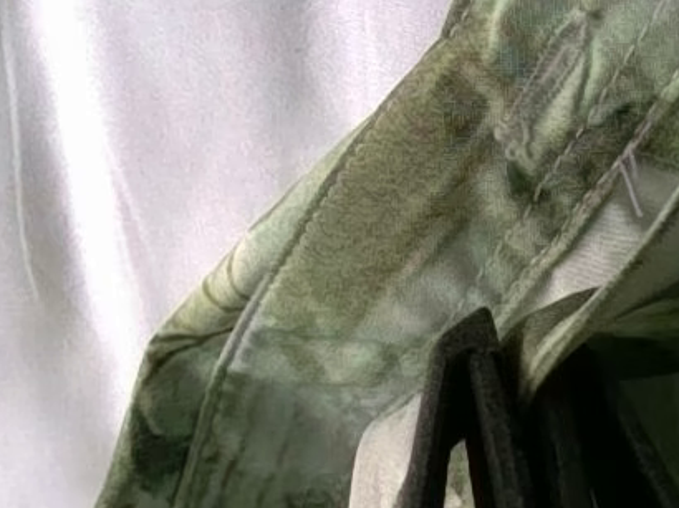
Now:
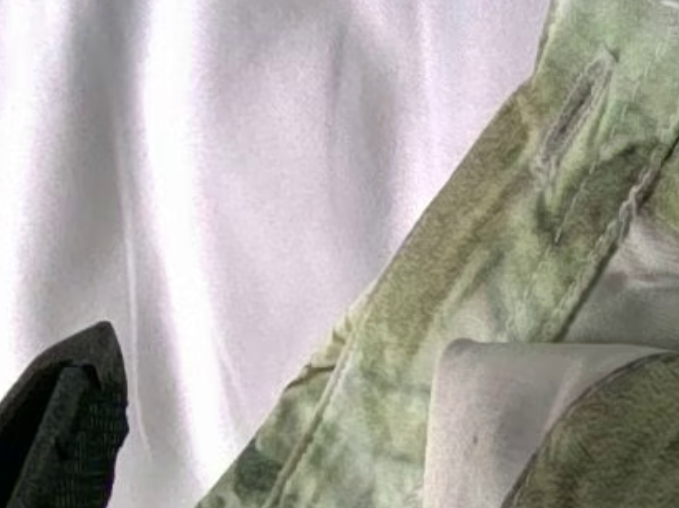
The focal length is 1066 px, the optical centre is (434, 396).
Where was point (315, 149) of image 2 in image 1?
out of view
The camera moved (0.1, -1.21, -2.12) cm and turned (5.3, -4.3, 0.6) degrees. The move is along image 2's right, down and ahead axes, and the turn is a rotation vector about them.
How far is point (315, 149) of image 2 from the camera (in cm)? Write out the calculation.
In image 1: out of view, so can't triangulate
Depth by eye ≈ 17.6 cm
